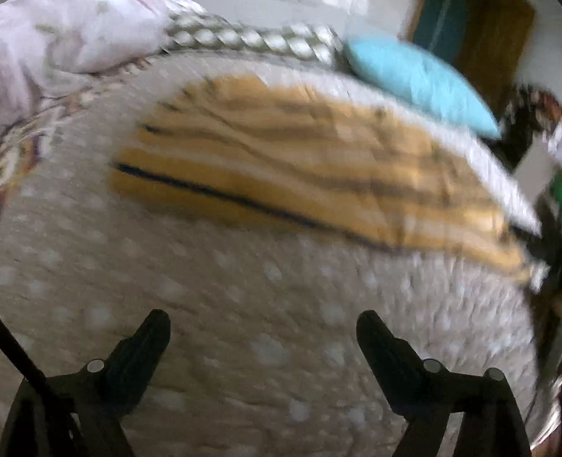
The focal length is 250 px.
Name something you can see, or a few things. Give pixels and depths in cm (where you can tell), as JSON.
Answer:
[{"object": "yellow sweater", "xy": [306, 168], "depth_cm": 17.8}, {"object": "pink floral duvet", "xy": [18, 61]}]

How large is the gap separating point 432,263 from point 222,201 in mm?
169

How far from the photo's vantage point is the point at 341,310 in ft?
0.47

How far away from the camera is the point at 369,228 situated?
0.17 metres

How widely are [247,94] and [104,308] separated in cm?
23.3

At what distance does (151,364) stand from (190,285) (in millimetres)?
63

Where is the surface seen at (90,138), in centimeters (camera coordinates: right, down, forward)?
(-20.0, -10.1, 20.3)

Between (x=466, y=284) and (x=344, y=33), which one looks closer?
(x=466, y=284)

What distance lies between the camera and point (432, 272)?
6.85 inches

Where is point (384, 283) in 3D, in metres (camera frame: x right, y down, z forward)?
(0.071, 0.036, 0.161)

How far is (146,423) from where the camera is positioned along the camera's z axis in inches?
3.07

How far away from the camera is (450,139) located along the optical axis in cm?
39.2

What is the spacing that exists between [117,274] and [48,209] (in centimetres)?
9.9

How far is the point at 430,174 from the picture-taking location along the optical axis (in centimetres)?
20.4

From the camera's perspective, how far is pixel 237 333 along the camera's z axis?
12.1cm

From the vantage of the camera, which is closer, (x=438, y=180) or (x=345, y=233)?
(x=345, y=233)

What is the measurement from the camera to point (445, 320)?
0.15m
